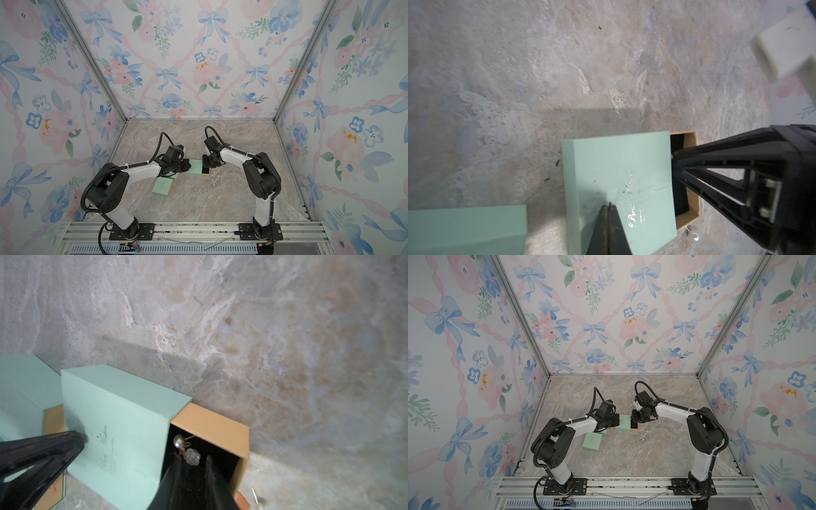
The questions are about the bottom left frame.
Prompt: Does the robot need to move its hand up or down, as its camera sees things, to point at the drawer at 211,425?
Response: Up.

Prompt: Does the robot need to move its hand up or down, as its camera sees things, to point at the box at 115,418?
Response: Up.

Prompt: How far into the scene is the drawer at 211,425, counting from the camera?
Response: 3.4 inches.

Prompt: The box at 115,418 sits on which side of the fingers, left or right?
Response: Left.

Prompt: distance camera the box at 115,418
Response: 3.7 inches.

